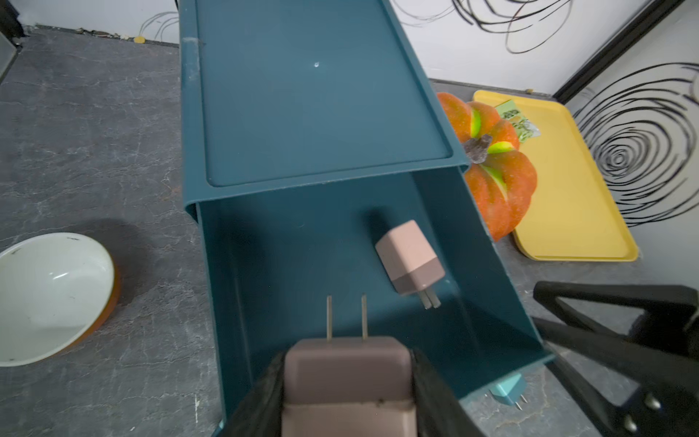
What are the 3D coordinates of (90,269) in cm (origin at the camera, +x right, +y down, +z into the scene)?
(-29.3, 5.1, 27.9)

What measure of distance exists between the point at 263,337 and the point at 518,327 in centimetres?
17.9

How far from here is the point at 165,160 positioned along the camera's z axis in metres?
0.371

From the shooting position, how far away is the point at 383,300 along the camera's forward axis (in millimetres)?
195

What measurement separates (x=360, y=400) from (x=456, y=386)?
0.352 ft

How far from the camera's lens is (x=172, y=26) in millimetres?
465

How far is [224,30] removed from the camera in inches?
7.24

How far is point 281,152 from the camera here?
153 mm

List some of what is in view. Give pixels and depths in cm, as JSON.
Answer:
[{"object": "dusty pink cube-shaped plug", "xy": [346, 372], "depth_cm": 8.2}, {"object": "dark teal drawer", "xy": [495, 272], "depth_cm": 17.7}]

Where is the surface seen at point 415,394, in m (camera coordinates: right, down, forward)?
(0.021, 0.051, 0.077)

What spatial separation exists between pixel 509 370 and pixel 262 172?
0.635 ft

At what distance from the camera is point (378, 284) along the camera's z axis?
0.655ft

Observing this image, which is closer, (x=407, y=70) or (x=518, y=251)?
(x=407, y=70)

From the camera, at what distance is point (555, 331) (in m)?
0.157

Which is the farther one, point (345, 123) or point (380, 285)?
point (380, 285)

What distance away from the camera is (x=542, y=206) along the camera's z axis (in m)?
0.478

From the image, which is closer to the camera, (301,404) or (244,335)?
(301,404)

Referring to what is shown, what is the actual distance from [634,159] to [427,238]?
66.4 centimetres
